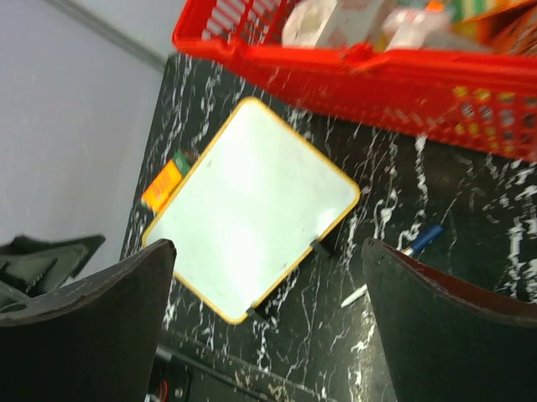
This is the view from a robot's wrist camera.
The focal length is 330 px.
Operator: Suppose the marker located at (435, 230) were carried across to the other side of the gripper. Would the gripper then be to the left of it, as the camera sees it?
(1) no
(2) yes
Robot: (1) no
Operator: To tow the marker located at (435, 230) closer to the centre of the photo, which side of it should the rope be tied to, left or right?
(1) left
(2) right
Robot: (1) left
